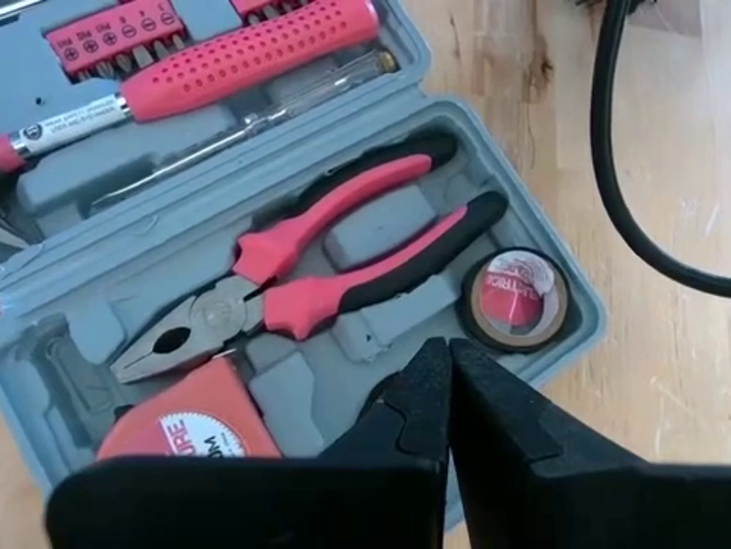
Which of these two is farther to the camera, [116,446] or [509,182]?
[509,182]

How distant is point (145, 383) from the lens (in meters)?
0.18

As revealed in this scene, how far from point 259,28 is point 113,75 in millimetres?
62

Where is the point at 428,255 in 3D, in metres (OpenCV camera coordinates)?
(0.025, -0.007, 0.195)

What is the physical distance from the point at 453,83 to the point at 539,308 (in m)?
0.12

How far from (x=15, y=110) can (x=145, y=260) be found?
0.07m

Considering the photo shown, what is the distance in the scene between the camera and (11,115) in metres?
0.19

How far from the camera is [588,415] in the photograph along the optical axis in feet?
0.69

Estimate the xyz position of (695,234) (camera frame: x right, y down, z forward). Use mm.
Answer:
(167, -20, 240)

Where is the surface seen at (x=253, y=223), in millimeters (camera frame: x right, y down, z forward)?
(-43, -20, 195)

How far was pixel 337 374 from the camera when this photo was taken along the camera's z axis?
19.2 cm

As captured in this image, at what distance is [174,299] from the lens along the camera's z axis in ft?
0.60

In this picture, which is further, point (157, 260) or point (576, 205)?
point (576, 205)

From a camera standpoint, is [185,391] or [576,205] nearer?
[185,391]

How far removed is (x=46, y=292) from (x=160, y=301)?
0.04m

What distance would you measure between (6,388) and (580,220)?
241mm

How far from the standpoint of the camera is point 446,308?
20.1 centimetres

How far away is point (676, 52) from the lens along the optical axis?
0.27m

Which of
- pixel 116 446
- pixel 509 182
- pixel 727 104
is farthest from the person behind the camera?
pixel 727 104

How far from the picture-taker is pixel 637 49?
26.2 centimetres

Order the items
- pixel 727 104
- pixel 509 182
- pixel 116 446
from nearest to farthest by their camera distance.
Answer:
pixel 116 446 → pixel 509 182 → pixel 727 104

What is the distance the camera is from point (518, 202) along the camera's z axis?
8.23 inches

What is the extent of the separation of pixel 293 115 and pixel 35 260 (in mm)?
108
